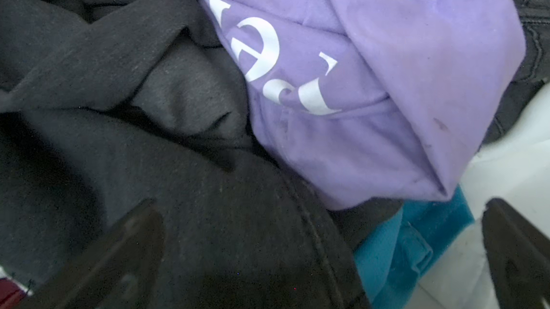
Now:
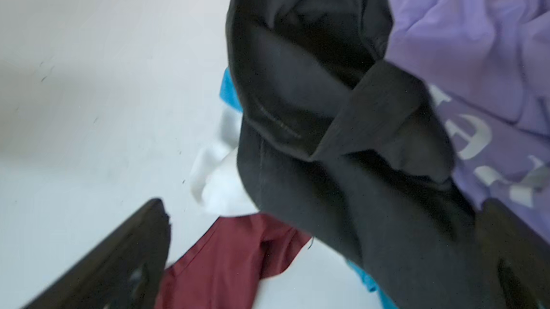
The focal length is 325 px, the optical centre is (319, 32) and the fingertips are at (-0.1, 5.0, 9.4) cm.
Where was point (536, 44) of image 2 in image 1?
out of view
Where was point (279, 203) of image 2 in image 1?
out of view
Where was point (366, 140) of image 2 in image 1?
[115, 68]
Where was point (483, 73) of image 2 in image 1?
out of view
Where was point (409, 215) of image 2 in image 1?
[169, 159]
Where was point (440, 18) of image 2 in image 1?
out of view
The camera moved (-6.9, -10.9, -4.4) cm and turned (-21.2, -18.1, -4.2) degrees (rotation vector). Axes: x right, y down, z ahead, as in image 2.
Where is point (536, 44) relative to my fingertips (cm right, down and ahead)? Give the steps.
Match in image 1: out of view, so can't triangulate
Depth by eye ≈ 18.7 cm
Right of the camera = (x − centre x) × depth ÷ focal length = (536 − 319) × 18.7 ÷ 325 = 12.5 cm
Down from the camera = (y − centre y) × depth ÷ focal length = (44 − 32) × 18.7 ÷ 325 = 0.7 cm
Offset = (right, down, depth) − fingertips = (12.5, 0.7, 18.7) − (-0.1, 5.0, 9.4) = (12.6, -4.3, 9.3) cm
Would closing now pinch that exact spot? no
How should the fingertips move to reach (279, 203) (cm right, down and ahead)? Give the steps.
Match in image 1: out of view, so can't triangulate
Depth by eye ≈ 21.9 cm
Right of the camera ≈ -2.7 cm
Down from the camera ≈ 10.8 cm
Offset = (right, down, depth) − fingertips = (-2.7, 10.8, 21.9) − (-0.1, 5.0, 9.4) = (-2.6, 5.8, 12.5) cm
Would closing now pinch that exact spot? no
